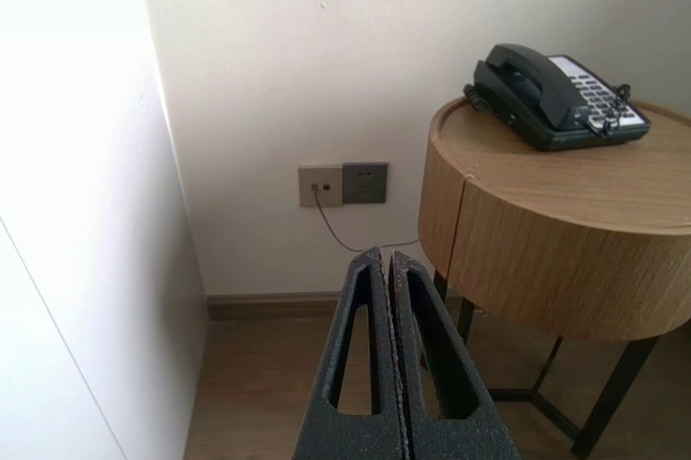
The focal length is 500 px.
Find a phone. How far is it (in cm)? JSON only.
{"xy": [568, 112], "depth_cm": 58.6}
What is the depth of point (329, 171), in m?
0.961
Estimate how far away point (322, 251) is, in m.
1.110
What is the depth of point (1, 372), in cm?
38.7
